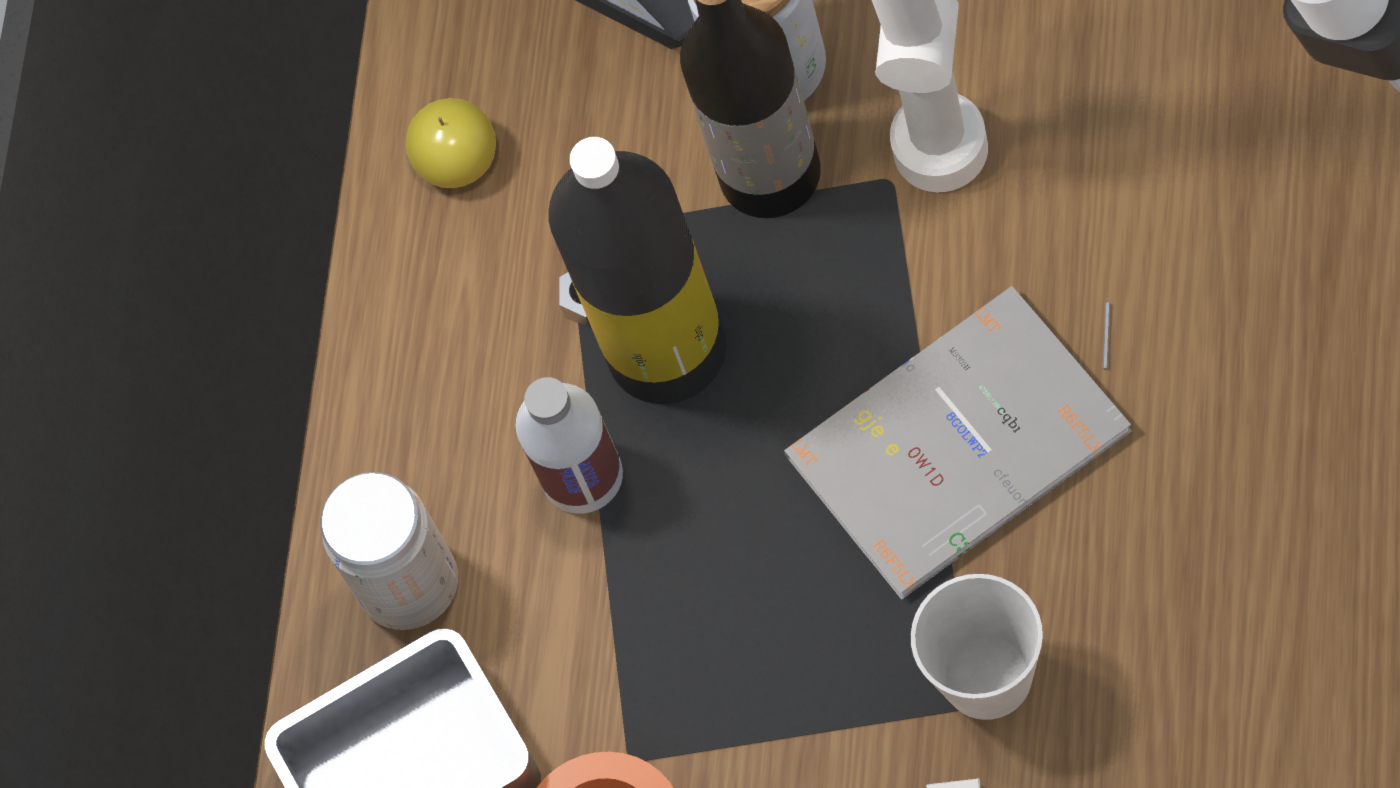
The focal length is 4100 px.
Query: The bottle @ (568, 446) and the cup @ (978, 644): distance?
Result: About 0.32 metres
Query: Tell me the distance from the camera to the bottle @ (568, 446).
Result: About 2.83 metres
Query: The jar @ (388, 550) to the book @ (957, 441), how far?
Result: About 0.41 metres
Query: What's the distance from my viewpoint to the jar @ (388, 550)?
Result: About 2.80 metres
